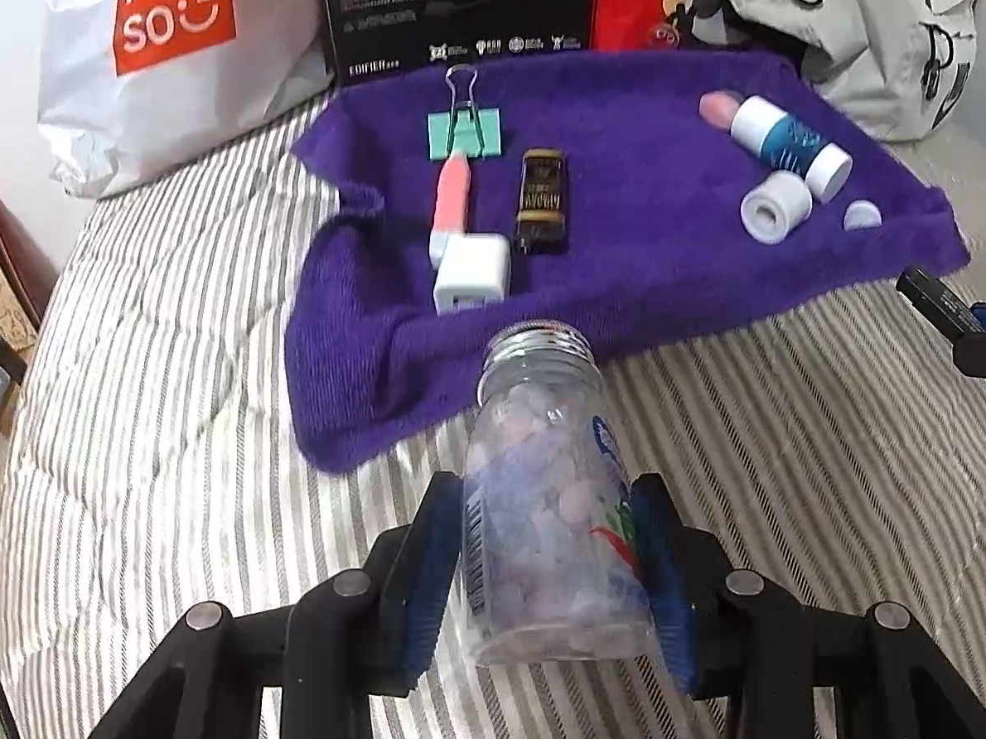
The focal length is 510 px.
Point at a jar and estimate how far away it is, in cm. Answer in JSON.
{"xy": [552, 586], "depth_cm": 8.7}
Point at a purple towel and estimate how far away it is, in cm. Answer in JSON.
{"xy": [399, 377], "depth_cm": 16.4}
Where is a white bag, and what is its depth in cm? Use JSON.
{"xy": [183, 7], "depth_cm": 19.0}
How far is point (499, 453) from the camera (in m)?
0.109
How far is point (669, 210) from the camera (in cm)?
25.5
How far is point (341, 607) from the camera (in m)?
0.068
